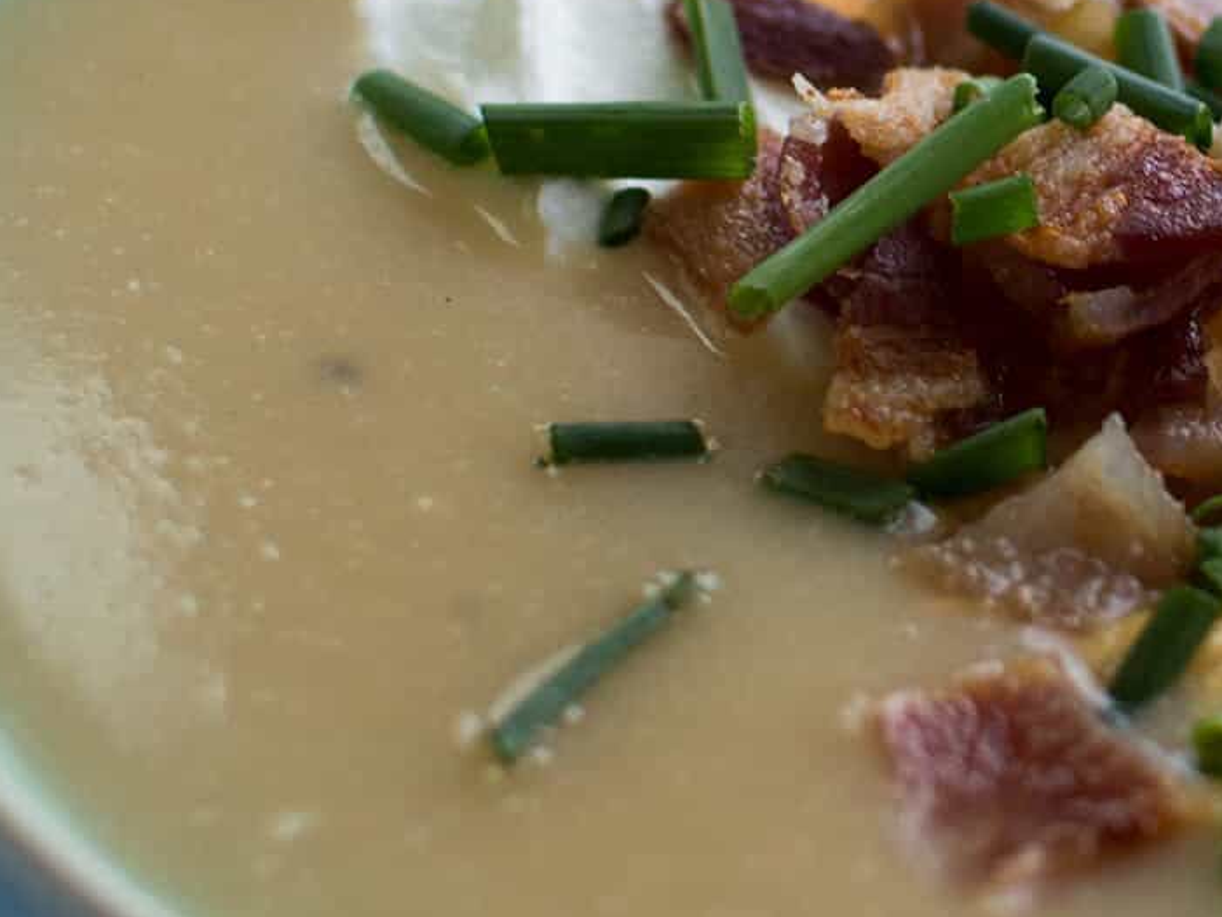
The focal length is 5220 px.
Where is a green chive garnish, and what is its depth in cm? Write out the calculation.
Position in the image: (888, 199)
Opposite edges: (731, 318), (1038, 89)
Apparent size = √((1038 − 731)² + (318 − 89)²) = 383 px
Actual size ≈ 2.3 cm
Depth = focal length × actual size ÷ apparent size = 5220 × 2.3 ÷ 383 = 31.3 cm
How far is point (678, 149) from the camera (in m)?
0.316
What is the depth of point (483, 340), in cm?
31.1
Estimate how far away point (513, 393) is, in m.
0.307
